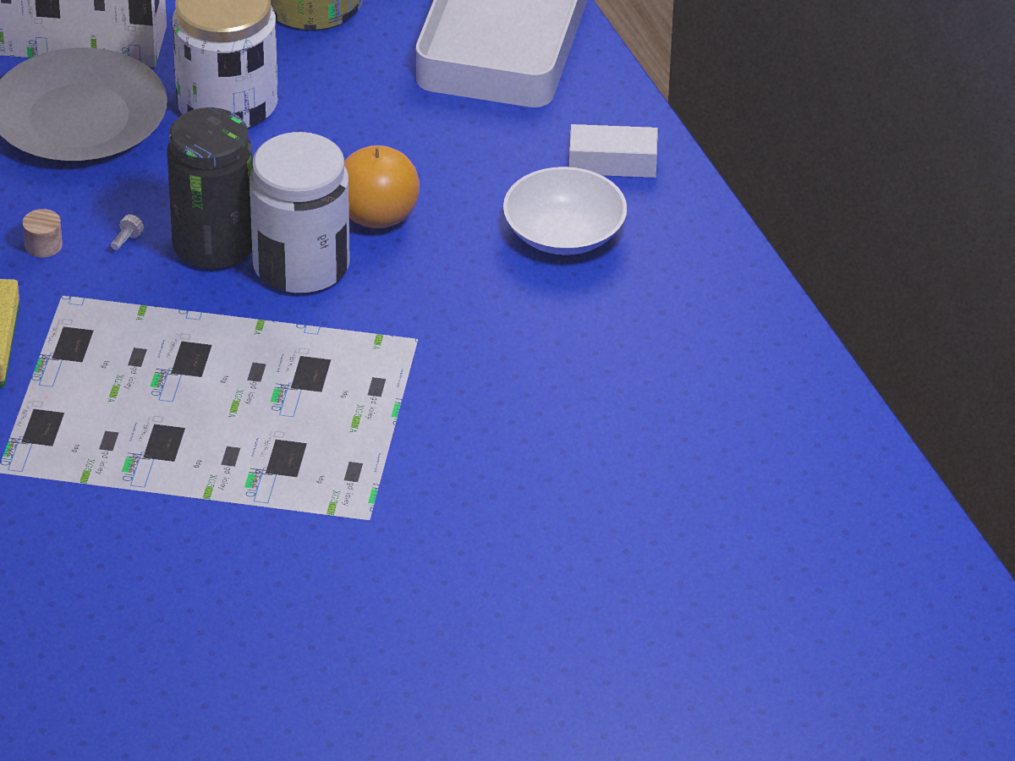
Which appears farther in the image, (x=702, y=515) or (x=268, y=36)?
(x=268, y=36)

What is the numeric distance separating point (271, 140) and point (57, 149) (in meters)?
0.243

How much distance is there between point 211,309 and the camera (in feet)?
10.720

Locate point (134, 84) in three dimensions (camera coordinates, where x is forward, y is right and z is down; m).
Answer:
(3.459, -0.323, -0.257)

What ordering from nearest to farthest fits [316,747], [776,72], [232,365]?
[316,747] → [232,365] → [776,72]

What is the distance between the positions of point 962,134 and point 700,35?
54.5 cm

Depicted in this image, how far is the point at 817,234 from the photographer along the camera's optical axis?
373.2cm

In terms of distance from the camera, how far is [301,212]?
126.58 inches

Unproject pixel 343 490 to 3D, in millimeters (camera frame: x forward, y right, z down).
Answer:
(3117, -128, 86)

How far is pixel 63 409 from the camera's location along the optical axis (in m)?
3.178

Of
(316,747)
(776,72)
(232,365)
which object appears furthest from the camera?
(776,72)

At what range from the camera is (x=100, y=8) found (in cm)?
345.4

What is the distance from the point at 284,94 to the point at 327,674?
68.3 cm

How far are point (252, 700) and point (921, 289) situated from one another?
86.9 cm

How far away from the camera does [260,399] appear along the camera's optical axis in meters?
3.190

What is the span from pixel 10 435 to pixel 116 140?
358mm

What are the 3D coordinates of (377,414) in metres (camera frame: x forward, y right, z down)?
(3.179, -0.103, 0.027)

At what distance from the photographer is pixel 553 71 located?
3.450m

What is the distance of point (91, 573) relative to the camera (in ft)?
10.000

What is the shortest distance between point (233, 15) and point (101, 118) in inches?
6.31

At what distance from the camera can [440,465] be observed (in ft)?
10.298

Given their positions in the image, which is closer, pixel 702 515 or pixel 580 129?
pixel 702 515
